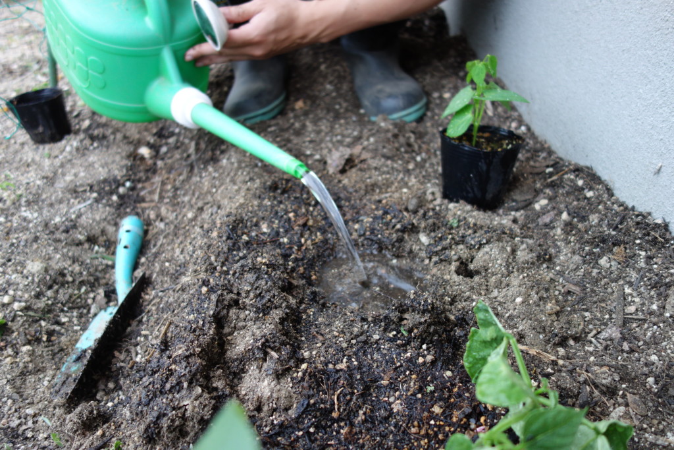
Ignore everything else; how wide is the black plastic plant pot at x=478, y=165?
11.1 cm
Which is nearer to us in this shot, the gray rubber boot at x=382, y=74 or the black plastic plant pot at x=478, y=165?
the black plastic plant pot
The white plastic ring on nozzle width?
4.9 cm
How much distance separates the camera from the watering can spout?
88.3 cm
